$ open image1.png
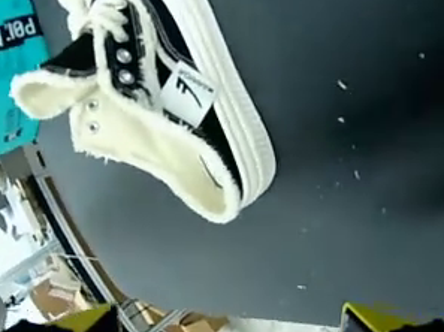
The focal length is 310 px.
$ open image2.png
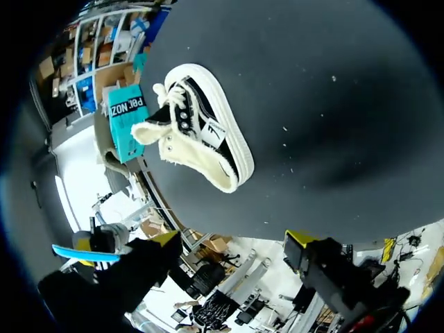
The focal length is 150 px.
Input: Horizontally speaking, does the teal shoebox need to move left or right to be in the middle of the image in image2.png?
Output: right
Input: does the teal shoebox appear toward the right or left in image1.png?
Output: left
